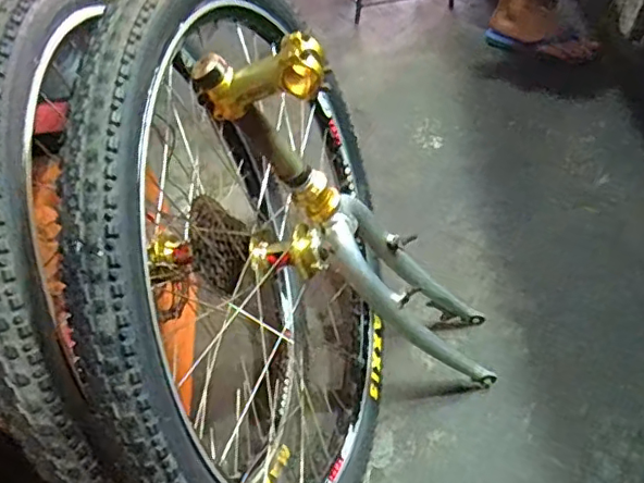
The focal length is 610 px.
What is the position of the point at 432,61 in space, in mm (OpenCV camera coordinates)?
(257, -420, 1428)

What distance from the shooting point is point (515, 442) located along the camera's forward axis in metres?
0.881

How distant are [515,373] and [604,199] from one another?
0.404 metres

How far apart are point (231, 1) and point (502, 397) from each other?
0.670 meters

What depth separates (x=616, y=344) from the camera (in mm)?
973

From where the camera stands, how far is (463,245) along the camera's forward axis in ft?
3.612

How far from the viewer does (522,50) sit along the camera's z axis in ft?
4.666

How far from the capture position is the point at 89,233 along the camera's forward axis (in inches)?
15.99

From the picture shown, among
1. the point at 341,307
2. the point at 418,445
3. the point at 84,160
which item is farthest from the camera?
the point at 341,307

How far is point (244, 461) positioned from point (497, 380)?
423 millimetres

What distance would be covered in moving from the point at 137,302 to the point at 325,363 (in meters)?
0.596

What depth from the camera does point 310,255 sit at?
2.257ft

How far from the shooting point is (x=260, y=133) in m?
0.627

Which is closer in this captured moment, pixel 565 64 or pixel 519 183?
pixel 519 183

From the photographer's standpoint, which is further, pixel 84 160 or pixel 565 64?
pixel 565 64

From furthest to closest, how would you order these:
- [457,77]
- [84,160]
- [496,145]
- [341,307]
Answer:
[457,77]
[496,145]
[341,307]
[84,160]

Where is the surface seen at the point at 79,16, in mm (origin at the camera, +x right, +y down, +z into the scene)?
(-235, -218, 595)

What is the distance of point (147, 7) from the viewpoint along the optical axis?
0.482 m

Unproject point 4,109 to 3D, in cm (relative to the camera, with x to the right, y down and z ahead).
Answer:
(-23.5, -9.8, 45.5)

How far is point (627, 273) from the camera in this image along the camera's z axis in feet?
3.419

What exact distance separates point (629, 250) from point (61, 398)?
957 millimetres

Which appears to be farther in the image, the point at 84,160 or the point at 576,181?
the point at 576,181

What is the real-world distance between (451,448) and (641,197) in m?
0.590
